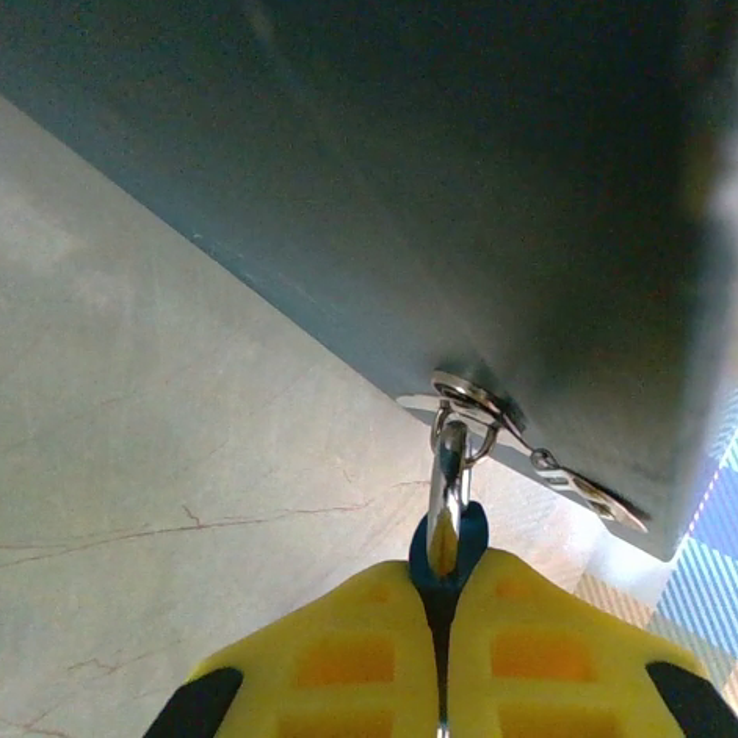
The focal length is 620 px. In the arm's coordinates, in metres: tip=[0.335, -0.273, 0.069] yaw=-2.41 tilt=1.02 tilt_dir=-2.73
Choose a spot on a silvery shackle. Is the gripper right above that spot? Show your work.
Silvery shackle: at (445, 475)
Going straight down, the gripper lands at: (215, 460)
Offset right in the picture ≈ 0.011 m
Offset up in the picture ≈ 0.015 m (measured in the arm's xy plane; from this camera angle, the point appears below the landing spot)
Picture right, in the arm's axes = (cos(yaw), sin(yaw)) = (cos(-2.41), sin(-2.41)) = (-0.744, -0.668)
Picture up, in the arm's axes = (-sin(yaw), cos(yaw)) = (0.668, -0.744)
Move = offset right * picture right + offset up * picture up = 0.011 * (-0.744, -0.668) + 0.015 * (0.668, -0.744) = (0.002, -0.019) m
Target = tip + move = (0.335, -0.273) + (0.002, -0.019) = (0.337, -0.292) m
Length of the move = sqrt(0.002^2 + (-0.019)^2) = 0.019 m
Lined up (within 0.02 m)? 0.019 < 0.02, so yes
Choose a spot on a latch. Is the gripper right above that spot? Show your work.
Latch: at (472, 406)
Going straight down, the gripper lands at: (215, 460)
Offset right in the picture ≈ 0.022 m
Offset up in the picture ≈ 0.017 m
Picture right, in the arm's axes = (cos(yaw), sin(yaw)) = (cos(-2.41), sin(-2.41)) = (-0.744, -0.668)
Picture up, in the arm's axes = (-sin(yaw), cos(yaw)) = (0.668, -0.744)
Move = offset right * picture right + offset up * picture up = 0.022 * (-0.744, -0.668) + 0.017 * (0.668, -0.744) = (-0.005, -0.027) m
Target = tip + move = (0.335, -0.273) + (-0.005, -0.027) = (0.330, -0.300) m
Length of the move = sqrt((-0.005)^2 + (-0.027)^2) = 0.027 m
Lined up (within 0.02 m)? 0.027 >= 0.02, so no
